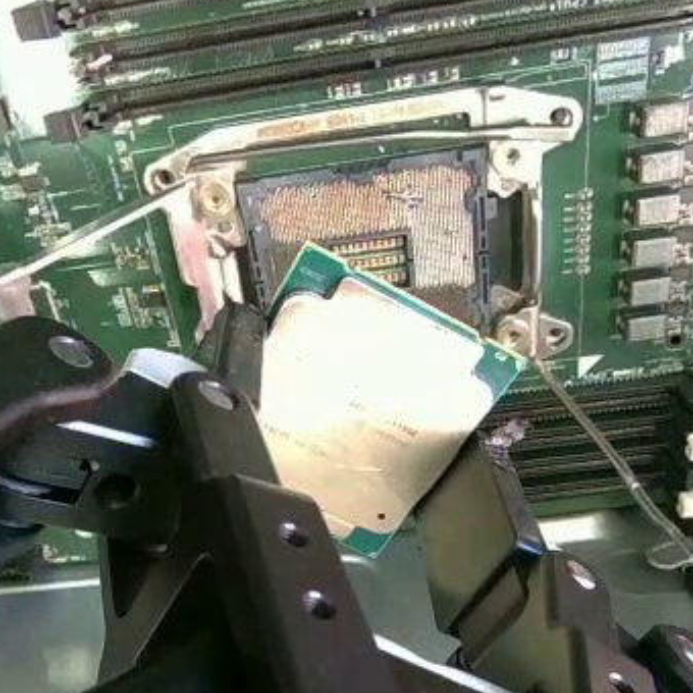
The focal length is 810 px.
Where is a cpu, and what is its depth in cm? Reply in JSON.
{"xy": [374, 408], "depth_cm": 14.7}
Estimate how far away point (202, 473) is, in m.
0.094
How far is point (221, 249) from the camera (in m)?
0.199
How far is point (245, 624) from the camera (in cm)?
7.5
